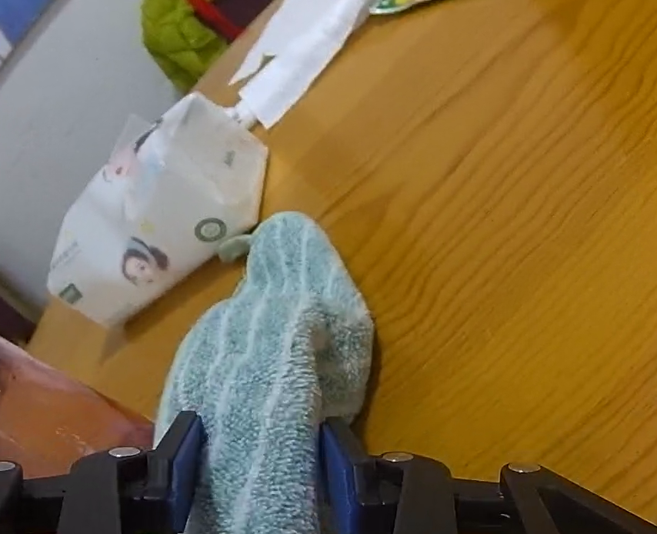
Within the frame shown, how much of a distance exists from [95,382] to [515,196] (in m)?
0.33

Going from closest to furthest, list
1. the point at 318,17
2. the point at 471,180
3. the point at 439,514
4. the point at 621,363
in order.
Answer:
the point at 439,514, the point at 621,363, the point at 471,180, the point at 318,17

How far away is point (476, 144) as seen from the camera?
0.23 metres

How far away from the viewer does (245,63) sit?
586 millimetres

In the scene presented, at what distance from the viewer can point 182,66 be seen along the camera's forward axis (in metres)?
1.38

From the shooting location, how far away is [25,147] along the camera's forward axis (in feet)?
4.83

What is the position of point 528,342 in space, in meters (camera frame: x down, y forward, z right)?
(0.021, 0.160, 0.059)

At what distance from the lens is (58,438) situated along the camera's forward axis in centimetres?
15.2

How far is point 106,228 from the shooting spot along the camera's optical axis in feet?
1.16

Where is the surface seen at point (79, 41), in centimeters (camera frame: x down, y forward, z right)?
(-63.4, 139.4, -66.6)

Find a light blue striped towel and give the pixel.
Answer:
[271,356]

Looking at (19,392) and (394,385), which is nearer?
(19,392)

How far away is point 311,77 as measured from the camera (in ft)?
1.36

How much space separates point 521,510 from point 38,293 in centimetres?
185.7

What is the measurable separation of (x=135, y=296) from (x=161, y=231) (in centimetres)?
6.4

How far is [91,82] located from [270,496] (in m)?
1.60

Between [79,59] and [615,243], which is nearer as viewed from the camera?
[615,243]

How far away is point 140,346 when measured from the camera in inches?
14.63
